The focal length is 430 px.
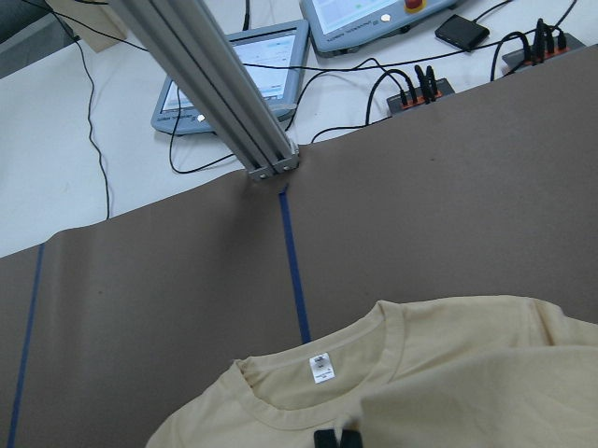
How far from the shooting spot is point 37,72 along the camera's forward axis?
1137 millimetres

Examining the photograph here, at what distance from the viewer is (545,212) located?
0.429 meters

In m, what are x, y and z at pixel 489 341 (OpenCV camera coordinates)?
(0.173, 0.109, 0.396)

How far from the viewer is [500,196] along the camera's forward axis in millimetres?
452

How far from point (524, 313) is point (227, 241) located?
1.117 ft

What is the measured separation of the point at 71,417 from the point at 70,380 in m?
0.046

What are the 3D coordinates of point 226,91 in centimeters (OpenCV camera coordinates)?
(-7.4, -13.3, 43.5)

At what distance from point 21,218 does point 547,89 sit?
947mm

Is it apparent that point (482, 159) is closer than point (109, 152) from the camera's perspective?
Yes

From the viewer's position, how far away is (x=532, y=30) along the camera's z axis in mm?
644

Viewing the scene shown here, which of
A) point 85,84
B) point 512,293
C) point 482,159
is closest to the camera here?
point 512,293

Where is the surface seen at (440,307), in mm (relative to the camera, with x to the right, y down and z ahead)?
(138, 83, 424)

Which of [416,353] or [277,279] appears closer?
[416,353]

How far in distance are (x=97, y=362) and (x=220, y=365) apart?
0.173 metres

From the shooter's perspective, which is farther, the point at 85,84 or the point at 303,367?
the point at 85,84

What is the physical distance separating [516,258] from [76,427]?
1.717ft

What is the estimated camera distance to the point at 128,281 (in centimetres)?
57.8

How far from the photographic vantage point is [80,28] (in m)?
1.009

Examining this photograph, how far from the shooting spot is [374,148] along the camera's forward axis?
53.4 cm

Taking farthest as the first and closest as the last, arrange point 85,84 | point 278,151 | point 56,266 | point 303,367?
point 85,84 > point 56,266 > point 278,151 > point 303,367

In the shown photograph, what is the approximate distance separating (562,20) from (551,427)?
0.608 m

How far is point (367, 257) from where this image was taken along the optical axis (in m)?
0.474

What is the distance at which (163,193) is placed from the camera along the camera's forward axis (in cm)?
77.4
